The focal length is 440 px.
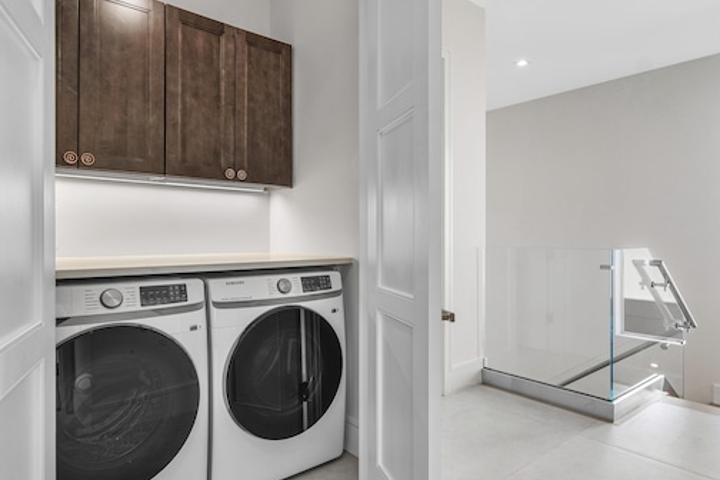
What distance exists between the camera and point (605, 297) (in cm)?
267

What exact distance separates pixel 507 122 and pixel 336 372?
5003 millimetres

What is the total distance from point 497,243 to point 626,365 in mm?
3577

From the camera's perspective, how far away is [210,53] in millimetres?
2304

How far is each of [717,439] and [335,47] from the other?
2790mm

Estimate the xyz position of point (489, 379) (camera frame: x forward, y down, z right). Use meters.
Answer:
(3.07, 0.99, 0.92)

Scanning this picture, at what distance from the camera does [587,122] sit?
199 inches

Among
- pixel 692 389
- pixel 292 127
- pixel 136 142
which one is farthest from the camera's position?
pixel 692 389

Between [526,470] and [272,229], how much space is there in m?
1.92

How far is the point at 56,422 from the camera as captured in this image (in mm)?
1347

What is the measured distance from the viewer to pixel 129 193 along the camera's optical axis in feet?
7.80

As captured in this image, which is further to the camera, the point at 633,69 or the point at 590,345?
the point at 633,69

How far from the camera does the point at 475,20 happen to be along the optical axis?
3177 millimetres

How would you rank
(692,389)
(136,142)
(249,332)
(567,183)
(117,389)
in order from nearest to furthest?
(117,389), (249,332), (136,142), (692,389), (567,183)

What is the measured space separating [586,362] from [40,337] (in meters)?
2.80

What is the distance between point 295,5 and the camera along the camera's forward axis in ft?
8.50

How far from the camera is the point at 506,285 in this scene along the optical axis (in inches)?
125

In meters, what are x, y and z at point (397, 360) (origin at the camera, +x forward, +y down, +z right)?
(1.46, 0.40, 0.13)

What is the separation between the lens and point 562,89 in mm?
5167

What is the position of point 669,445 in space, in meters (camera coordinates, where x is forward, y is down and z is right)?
(2.13, 1.02, 1.54)

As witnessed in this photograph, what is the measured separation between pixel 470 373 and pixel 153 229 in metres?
2.24

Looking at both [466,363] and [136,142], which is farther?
[466,363]

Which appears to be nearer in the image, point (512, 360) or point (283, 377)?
point (283, 377)
